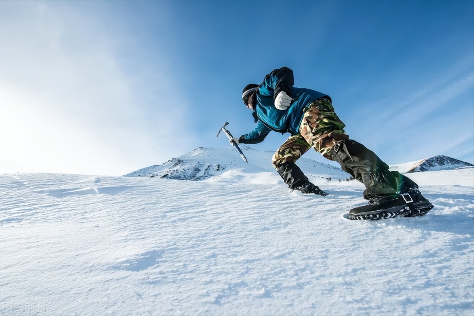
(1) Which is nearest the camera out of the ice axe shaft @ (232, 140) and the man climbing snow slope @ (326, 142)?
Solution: The man climbing snow slope
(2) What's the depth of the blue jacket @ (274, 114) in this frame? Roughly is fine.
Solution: 2.6 m
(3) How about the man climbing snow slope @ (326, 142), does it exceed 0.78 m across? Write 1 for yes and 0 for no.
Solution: 0
